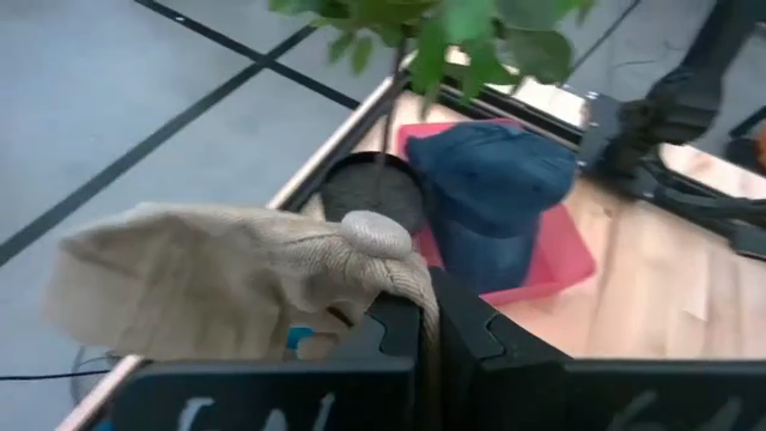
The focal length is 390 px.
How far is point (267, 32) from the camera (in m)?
2.183
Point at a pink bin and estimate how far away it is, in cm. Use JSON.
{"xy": [563, 267], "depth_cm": 47.9}
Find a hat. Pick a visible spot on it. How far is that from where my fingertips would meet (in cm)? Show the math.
Where the fingertips would meet: at (422, 287), depth ≈ 11.0 cm
Hat: at (496, 169), depth ≈ 40.7 cm
Forward = object depth − fingertip depth = 40.7 − 11.0 = 29.7 cm
Right of the fingertips ≈ 10.5 cm
Down from the fingertips ≈ -7.2 cm
Total distance = √(forward² + right² + down²) = √(29.7² + 10.5² + (-7.2)²) = 32.3 cm
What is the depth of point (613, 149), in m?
0.582
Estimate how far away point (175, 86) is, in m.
1.859
